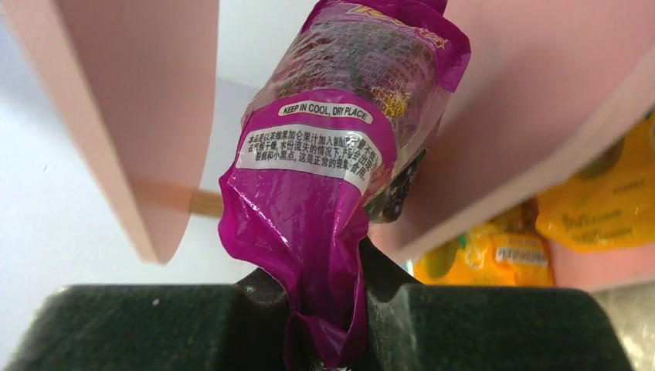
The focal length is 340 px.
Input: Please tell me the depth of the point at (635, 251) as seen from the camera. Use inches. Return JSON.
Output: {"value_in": 8.9}
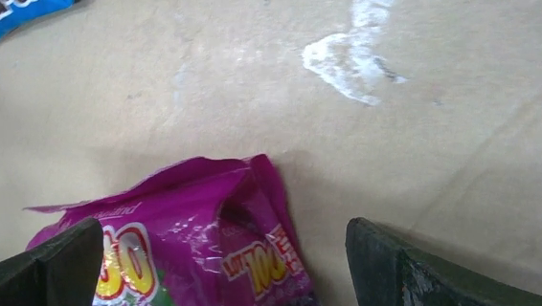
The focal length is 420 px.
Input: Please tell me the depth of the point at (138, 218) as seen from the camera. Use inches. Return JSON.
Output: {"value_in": 5.7}
